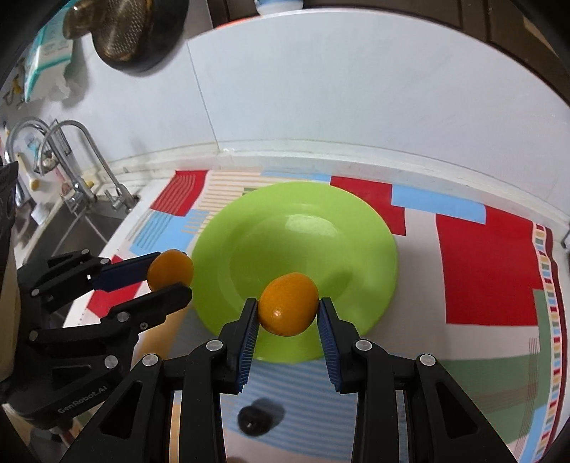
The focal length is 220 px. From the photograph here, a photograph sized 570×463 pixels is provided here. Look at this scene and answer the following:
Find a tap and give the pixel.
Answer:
(99, 156)

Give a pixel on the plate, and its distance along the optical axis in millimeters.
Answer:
[320, 221], 253 millimeters

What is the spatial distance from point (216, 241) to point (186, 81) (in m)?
0.248

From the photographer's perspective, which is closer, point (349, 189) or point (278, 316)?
point (278, 316)

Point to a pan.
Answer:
(131, 32)

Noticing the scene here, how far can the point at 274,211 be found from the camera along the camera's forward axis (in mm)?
269

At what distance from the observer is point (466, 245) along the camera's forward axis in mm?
210

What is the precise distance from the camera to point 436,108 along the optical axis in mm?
177

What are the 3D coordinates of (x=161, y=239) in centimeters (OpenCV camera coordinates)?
(-18.5, -0.7, 28.3)

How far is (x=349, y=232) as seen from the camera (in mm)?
236

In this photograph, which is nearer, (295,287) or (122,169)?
(295,287)

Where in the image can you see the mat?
(488, 267)

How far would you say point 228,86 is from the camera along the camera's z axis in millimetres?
233

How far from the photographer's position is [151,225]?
0.298 metres

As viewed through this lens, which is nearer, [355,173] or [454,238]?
[454,238]

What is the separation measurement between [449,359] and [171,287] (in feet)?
0.779

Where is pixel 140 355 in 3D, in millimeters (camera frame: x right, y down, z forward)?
(-164, 123, 179)

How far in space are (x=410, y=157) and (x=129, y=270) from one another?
0.328 m

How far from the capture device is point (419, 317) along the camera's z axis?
6.91 inches

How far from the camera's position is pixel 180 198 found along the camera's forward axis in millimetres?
329

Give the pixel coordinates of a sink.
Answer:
(67, 228)

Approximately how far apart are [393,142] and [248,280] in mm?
246

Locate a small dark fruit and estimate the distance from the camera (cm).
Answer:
(258, 417), 12.7 cm
